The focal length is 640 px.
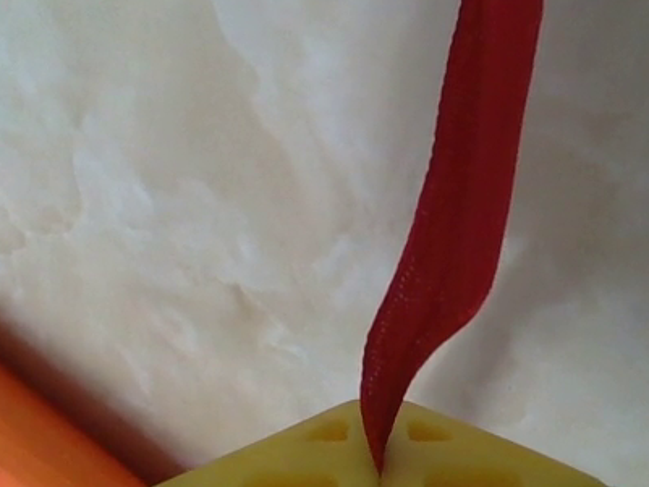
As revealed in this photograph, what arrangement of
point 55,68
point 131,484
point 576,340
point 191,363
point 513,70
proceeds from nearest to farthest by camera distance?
point 513,70, point 576,340, point 55,68, point 191,363, point 131,484

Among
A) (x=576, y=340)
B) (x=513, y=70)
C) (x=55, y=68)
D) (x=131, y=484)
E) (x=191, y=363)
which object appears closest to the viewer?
(x=513, y=70)

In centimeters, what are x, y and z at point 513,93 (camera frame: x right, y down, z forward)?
(2.4, -1.9, 7.9)

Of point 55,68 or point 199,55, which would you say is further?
point 55,68

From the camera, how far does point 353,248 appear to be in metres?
0.119

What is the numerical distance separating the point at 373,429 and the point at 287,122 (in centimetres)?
5.4

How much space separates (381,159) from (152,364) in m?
0.110

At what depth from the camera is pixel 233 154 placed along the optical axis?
12.0cm

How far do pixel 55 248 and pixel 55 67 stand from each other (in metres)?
0.058

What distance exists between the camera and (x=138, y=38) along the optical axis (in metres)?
0.114

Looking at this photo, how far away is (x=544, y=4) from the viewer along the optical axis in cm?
7.7

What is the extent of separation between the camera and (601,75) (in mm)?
79

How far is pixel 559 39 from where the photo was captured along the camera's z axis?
7.9 centimetres

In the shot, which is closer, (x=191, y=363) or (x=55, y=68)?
(x=55, y=68)

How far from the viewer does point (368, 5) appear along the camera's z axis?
89mm

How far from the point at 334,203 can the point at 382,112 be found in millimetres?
22

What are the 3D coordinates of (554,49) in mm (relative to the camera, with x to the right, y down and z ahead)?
(30, -25, 80)

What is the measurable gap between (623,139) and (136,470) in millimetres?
211

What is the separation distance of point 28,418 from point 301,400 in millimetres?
108

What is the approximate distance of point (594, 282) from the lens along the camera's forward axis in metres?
0.098

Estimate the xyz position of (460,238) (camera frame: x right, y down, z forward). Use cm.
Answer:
(1.7, -0.1, 7.9)

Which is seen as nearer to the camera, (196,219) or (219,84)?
(219,84)

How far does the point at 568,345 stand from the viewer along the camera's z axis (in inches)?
4.25
